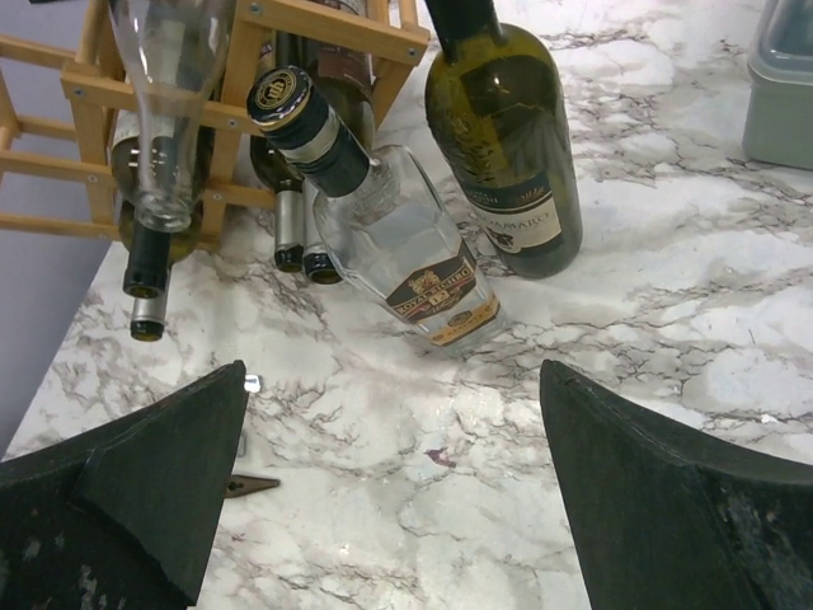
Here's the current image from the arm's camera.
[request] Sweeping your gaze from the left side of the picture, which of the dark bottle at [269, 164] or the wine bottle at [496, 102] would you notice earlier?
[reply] the dark bottle
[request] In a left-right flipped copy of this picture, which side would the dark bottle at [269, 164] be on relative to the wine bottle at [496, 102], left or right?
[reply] right
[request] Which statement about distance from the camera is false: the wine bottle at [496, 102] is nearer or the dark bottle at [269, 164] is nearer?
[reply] the dark bottle is nearer
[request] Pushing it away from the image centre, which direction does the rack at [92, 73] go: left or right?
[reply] left
